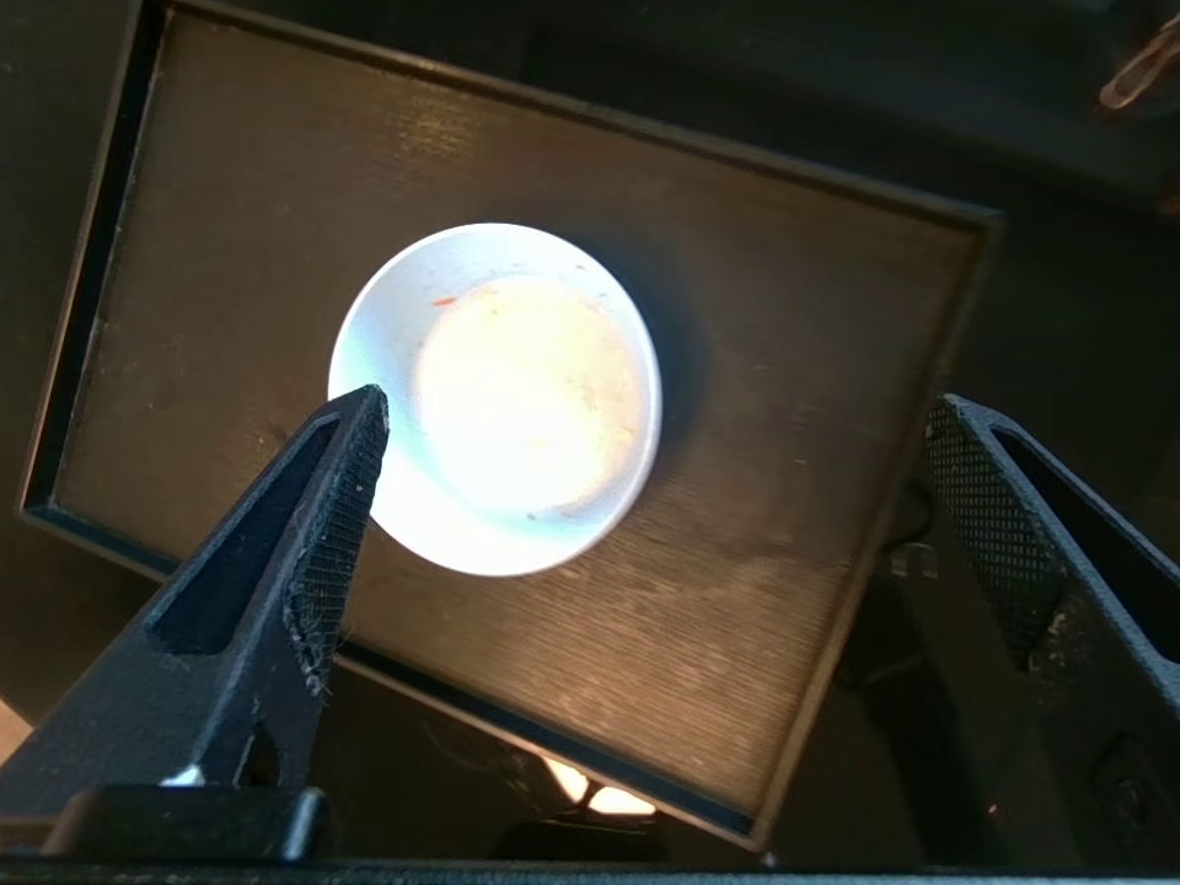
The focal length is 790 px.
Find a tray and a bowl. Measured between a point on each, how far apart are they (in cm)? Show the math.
Tray: pixel (305, 145), depth ≈ 33.7 cm
Bowl: pixel (495, 336), depth ≈ 31.5 cm
Gap in the image plane ≈ 12.0 cm
Depth gap = 33.7 − 31.5 = 2.2 cm
Distance = √(gap in the image plane² + depth gap²) = √(12.0² + 2.2²) = 12.2 cm
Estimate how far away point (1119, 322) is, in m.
0.266
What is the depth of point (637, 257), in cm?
30.2
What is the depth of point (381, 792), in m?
0.349
